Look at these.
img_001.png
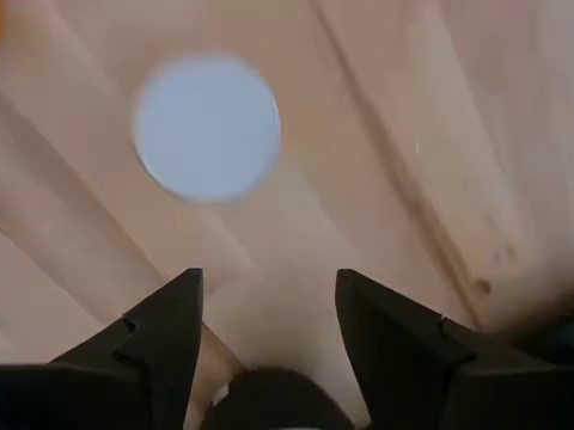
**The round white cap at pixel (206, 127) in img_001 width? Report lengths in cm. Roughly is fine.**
4 cm

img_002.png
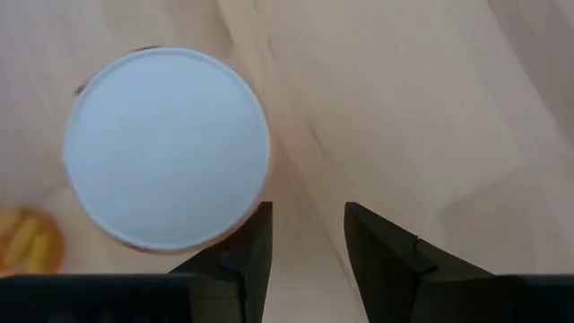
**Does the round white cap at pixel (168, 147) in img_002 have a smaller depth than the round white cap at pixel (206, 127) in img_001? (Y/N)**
Y

